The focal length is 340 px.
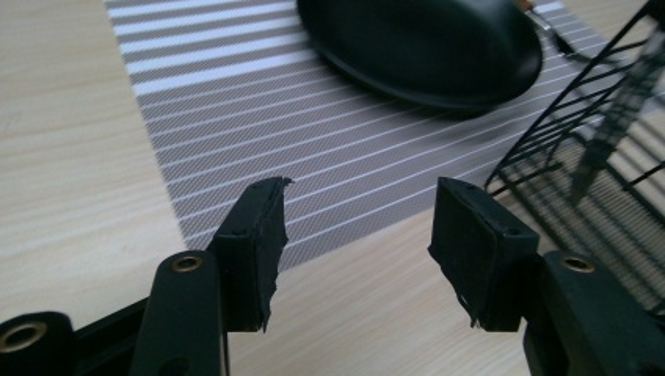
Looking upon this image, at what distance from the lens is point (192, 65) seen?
0.825ft

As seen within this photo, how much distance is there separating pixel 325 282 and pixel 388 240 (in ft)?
0.150

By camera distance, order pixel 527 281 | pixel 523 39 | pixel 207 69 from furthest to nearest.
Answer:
pixel 523 39, pixel 207 69, pixel 527 281

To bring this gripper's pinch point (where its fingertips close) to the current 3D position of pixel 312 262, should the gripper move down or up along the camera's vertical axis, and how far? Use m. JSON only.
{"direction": "down", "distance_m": 0.033}

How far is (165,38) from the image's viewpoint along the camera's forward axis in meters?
0.262

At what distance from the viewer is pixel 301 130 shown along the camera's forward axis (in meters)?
0.234

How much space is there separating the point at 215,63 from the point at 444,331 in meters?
0.238

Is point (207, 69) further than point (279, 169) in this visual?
Yes

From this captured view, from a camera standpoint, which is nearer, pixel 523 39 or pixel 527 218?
pixel 527 218

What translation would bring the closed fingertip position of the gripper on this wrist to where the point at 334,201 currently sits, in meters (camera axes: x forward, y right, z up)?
(0.096, -0.008, -0.001)

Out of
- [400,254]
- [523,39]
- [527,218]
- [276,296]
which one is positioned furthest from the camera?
[523,39]

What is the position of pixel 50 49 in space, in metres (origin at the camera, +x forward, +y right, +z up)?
(0.241, -0.201, 0.099)

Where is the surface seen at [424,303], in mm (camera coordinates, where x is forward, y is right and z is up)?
(185, 50, -63)

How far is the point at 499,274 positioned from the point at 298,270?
0.126 m

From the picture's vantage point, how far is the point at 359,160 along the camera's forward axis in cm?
22.8

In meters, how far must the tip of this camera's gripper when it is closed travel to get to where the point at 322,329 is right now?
0.087

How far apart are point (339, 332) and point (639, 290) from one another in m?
0.188

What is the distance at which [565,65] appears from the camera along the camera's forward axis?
32.2cm

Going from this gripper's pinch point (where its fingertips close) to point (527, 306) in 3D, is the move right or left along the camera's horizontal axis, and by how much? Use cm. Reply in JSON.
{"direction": "right", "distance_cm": 3.3}

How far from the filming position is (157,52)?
0.831 feet

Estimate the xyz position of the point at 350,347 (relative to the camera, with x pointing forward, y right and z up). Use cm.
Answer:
(16.9, 0.9, -7.9)

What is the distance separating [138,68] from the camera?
0.243 m

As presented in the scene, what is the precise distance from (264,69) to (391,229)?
15.5 centimetres

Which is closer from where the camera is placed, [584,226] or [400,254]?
[400,254]

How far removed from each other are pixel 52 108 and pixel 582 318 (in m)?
0.281

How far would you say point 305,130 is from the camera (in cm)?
23.5

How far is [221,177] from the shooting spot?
20.7 cm
